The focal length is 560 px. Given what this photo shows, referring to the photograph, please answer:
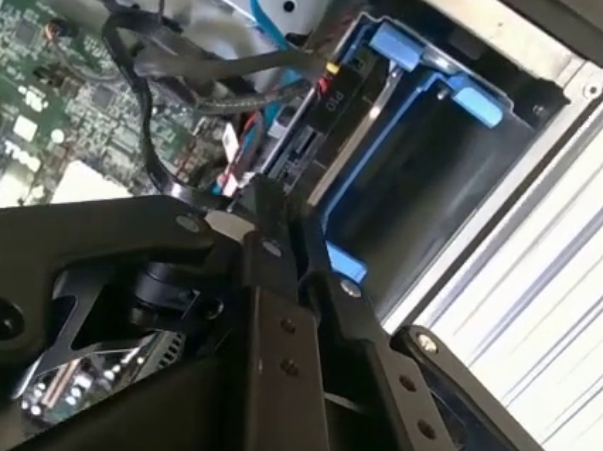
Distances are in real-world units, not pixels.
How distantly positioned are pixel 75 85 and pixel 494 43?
0.255m

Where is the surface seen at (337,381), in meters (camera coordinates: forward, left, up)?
(0.104, -0.007, -0.029)

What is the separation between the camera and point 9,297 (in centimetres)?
7.1

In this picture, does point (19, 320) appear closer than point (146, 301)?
Yes

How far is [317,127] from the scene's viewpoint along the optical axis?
0.636ft

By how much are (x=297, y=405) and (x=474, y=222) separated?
0.126 m

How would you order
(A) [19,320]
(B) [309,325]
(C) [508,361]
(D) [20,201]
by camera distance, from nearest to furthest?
1. (A) [19,320]
2. (B) [309,325]
3. (D) [20,201]
4. (C) [508,361]

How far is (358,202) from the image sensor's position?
0.345 m

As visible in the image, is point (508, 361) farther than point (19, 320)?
Yes

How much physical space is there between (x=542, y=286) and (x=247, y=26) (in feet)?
0.805

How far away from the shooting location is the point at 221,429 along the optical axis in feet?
0.249

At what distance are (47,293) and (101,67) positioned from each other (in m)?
0.284

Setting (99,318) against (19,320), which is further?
(99,318)

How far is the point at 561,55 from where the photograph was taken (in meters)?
0.167

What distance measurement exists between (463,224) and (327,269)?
0.249 feet

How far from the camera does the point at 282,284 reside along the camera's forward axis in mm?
109

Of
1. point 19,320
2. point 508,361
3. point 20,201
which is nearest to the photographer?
point 19,320

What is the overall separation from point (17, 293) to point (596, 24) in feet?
0.535

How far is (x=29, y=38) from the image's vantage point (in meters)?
0.326

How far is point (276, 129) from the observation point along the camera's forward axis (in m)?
0.232

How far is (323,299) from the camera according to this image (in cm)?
12.1

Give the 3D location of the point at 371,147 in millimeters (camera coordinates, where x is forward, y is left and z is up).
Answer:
(229, -28, 31)

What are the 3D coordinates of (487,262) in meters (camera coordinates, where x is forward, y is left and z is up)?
(0.369, -0.119, -0.024)
